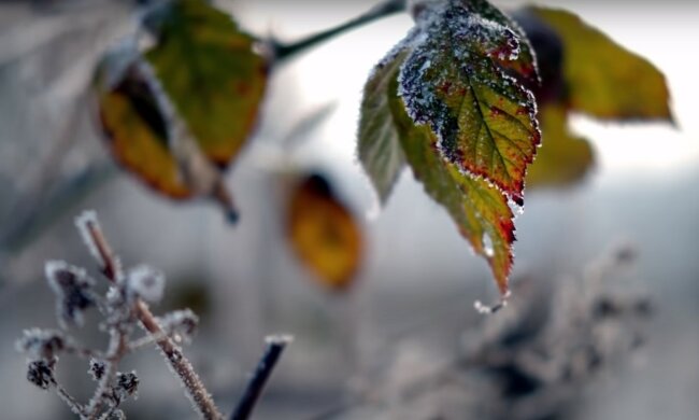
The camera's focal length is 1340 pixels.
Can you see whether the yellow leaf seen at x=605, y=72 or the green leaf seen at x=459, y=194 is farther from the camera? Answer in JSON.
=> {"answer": "yellow leaf"}
